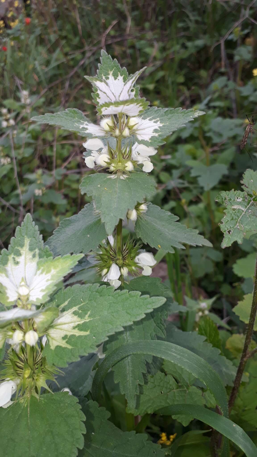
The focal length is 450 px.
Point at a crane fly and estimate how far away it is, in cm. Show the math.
Position in the image: (247, 134)
Opposite edges: (251, 160), (252, 116)
Span in pixels = sqrt((252 - 251)^2 + (160 - 116)^2) = 44 px
Physical span: about 2.7 cm
Depth = focal length * physical span / span in pixels = 450 * 2.7 / 44 = 27.6 cm
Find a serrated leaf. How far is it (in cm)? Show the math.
Position in the image: (136, 333)
Opposite edges: (128, 405), (155, 278)
Span in pixels = sqrt((155 - 128)^2 + (405 - 278)^2) = 130 px
Physical span: about 7.4 cm
Depth = focal length * physical span / span in pixels = 450 * 7.4 / 130 = 25.6 cm
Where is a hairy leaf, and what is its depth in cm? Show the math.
Position in the image: (166, 230)
Opposite edges: (136, 220), (210, 246)
Span in pixels = sqrt((210 - 136)^2 + (246 - 220)^2) = 78 px
Physical span: about 4.5 cm
Depth = focal length * physical span / span in pixels = 450 * 4.5 / 78 = 26.0 cm
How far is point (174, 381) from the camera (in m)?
0.301
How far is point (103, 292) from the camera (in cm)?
21.0
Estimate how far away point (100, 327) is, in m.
0.200
